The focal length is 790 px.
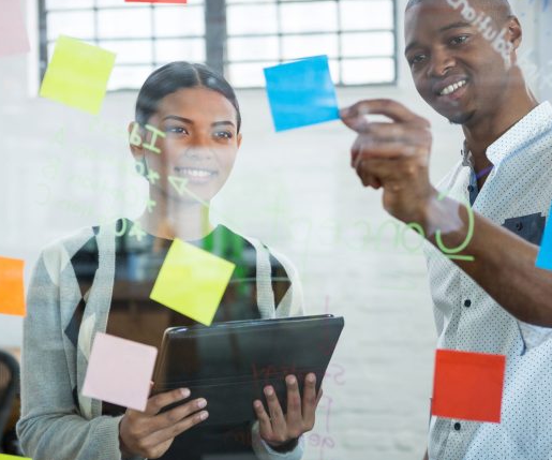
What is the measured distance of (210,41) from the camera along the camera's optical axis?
48.4 inches

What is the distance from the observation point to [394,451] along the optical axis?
4.07 feet

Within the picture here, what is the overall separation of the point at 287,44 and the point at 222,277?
1.21 feet

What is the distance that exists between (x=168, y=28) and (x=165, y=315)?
446mm

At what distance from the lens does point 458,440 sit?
1192 mm

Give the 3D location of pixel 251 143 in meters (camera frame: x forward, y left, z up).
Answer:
(1.20, 0.04, 0.13)

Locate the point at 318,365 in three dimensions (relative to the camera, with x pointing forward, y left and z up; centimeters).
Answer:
(120, -6, -20)

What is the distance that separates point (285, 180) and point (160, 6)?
34cm

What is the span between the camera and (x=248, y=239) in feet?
4.00

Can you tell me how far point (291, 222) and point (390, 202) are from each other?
159mm

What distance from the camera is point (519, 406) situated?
115 centimetres

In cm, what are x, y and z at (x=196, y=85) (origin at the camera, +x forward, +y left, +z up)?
(121, 12, 22)

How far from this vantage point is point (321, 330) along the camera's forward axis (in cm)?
119

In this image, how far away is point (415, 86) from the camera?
117cm

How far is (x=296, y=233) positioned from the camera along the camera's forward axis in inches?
47.7

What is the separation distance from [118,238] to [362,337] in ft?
1.35

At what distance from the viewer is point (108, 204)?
1.25m

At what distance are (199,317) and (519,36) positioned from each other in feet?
2.05
